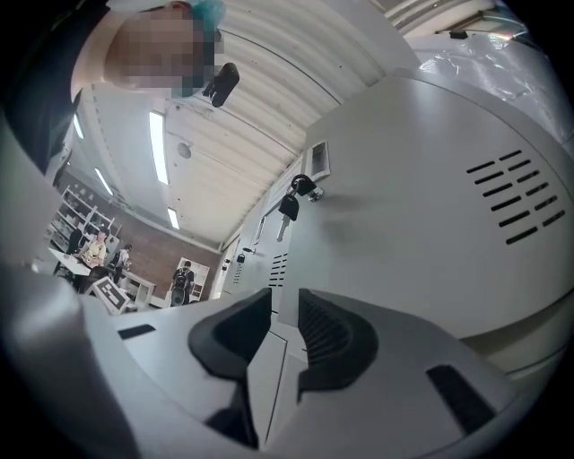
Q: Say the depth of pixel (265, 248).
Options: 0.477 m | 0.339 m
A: 0.339 m
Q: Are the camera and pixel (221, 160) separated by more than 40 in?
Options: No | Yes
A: Yes
